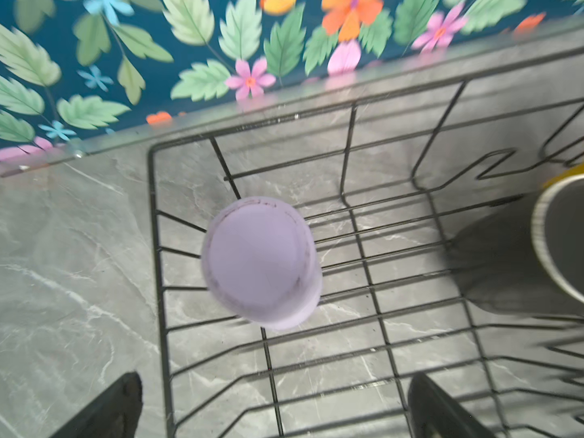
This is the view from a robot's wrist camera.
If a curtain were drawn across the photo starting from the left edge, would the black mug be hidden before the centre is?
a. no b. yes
a
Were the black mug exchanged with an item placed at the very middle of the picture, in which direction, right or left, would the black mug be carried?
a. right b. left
b
